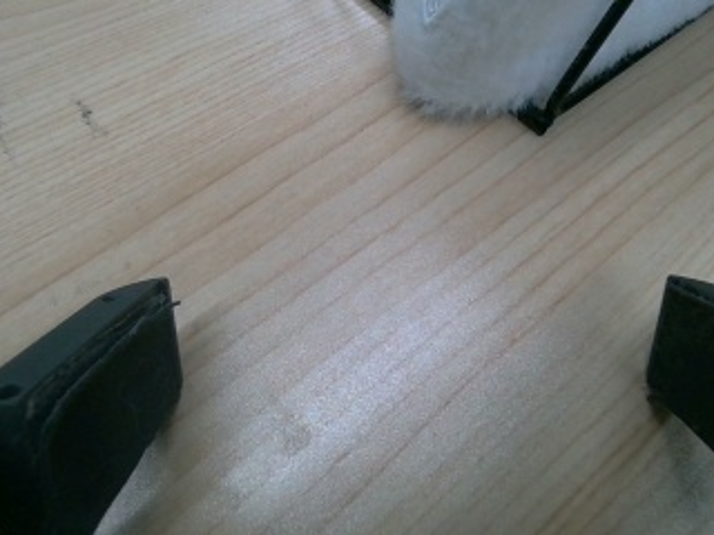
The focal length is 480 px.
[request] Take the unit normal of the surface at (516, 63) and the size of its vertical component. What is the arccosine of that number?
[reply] 90°
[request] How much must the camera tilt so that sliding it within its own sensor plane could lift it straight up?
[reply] 64°
